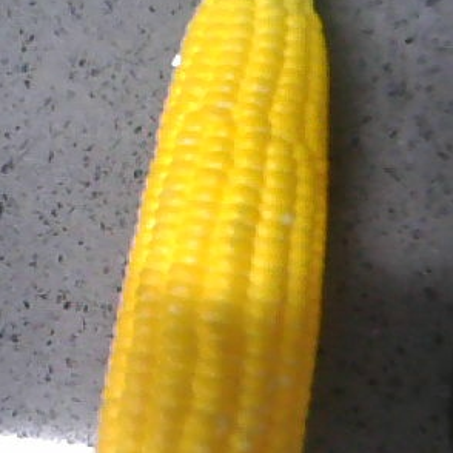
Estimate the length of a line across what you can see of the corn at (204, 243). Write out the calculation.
Actual size: about 4.5 cm
Edges: (134, 236), (323, 256)
Apparent size = sqrt((323 - 134)^2 + (256 - 236)^2) = 190 px
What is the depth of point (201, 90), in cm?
18.3
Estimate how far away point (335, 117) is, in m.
0.217
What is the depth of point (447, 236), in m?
0.203
